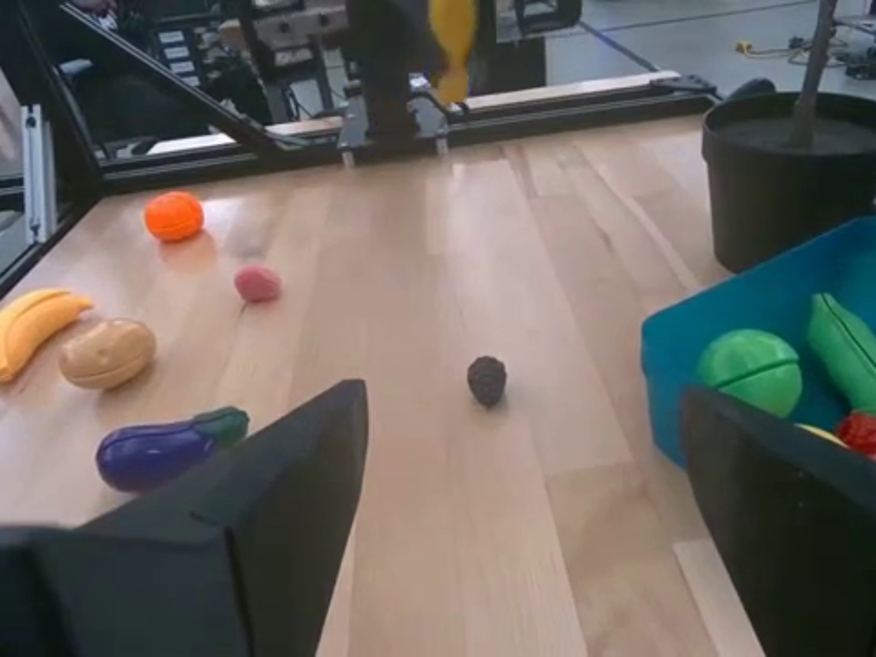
With the small dark bumpy berry seen at (486, 373) as the goal, is the required motion of the purple eggplant seen at (148, 453) to the left or to the right in the image?
right
After a forward step of 40 cm, would the gripper's fingertips sit beyond the purple eggplant seen at (148, 453)?
yes
